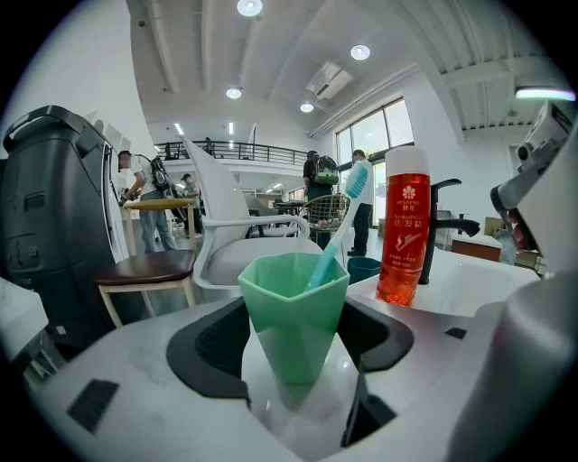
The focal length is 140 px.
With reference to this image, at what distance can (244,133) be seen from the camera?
492.9 cm

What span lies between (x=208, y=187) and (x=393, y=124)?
5.584 meters

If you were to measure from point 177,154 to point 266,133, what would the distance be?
12.354 ft

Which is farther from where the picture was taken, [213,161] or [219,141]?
[219,141]

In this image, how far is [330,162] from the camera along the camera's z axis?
1.597 m

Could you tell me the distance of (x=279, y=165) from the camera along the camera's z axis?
5.410 m

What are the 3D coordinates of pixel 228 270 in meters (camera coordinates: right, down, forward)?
(-0.214, 0.135, 0.427)

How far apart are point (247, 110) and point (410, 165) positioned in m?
6.685

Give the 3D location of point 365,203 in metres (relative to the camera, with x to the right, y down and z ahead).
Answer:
(0.991, -0.362, 1.676)

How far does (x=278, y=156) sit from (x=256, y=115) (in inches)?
80.46

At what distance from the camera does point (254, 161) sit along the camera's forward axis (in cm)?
500.2

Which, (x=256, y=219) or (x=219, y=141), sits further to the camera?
(x=219, y=141)

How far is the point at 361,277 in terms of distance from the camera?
77.7 cm

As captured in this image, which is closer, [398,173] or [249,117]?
[398,173]

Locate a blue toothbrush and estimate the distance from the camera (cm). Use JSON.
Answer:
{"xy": [324, 263], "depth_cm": 10.3}

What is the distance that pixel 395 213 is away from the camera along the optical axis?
5.52 inches

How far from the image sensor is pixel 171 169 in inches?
148.70

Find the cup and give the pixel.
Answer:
(293, 317)

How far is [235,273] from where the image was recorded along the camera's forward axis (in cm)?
42.8
